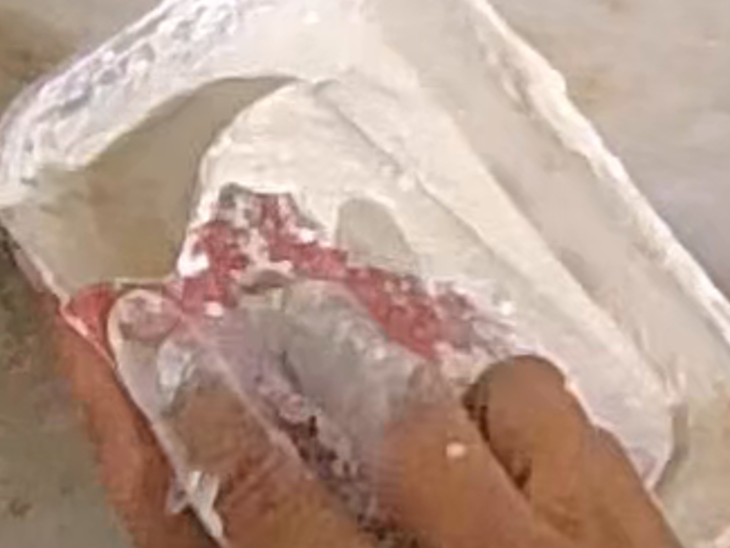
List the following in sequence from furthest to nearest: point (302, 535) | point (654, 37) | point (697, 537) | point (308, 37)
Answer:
1. point (654, 37)
2. point (308, 37)
3. point (697, 537)
4. point (302, 535)

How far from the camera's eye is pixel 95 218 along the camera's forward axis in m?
0.372

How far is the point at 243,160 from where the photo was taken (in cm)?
35.6

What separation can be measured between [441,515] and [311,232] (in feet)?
0.313

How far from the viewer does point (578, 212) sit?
0.365 metres

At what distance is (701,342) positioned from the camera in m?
0.358

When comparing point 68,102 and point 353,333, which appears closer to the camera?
point 353,333

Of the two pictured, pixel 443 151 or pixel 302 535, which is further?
pixel 443 151

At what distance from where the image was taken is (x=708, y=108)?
0.891 m

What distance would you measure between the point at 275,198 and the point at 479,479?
9.8cm

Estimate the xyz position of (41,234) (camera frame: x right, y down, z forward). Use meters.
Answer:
(-0.071, -0.009, 0.346)

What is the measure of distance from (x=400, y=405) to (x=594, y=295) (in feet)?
0.348

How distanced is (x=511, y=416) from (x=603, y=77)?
589mm

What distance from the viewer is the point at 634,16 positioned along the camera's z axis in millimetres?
814

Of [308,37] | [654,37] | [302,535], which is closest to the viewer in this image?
[302,535]

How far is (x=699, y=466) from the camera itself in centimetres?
36.4

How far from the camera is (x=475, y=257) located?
0.379 metres

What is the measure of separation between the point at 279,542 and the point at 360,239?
0.099m

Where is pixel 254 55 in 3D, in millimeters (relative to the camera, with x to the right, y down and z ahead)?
(-26, -53, 381)

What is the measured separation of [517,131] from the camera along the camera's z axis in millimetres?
364

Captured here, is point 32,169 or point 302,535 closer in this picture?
point 302,535

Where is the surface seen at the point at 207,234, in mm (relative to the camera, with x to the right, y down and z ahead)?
(-33, -8, 336)

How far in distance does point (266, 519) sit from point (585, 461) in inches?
2.39
